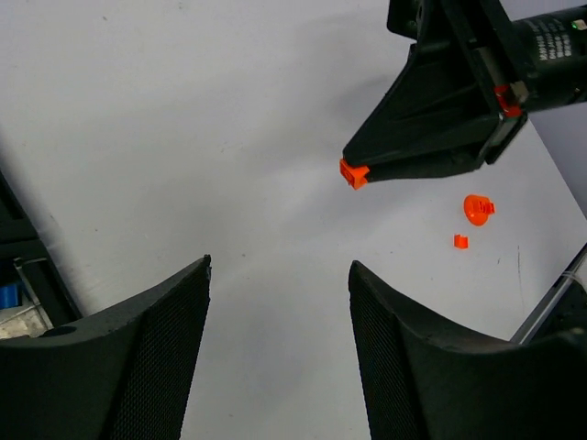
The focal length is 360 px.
camera to the orange curved lego located at <355, 176> distance pls
Answer in m. Round it. Answer: 0.20
is the small orange lego located at <478, 206> thinner than 0.02 metres across
(Y/N) Answer: N
dist the orange curved lego located at <355, 176> to the small orange lego located at <478, 206>, in m? Round it. Answer: 0.38
Guess how far the small orange lego located at <478, 206> is from the lens. Answer in m. Round it. Answer: 0.51
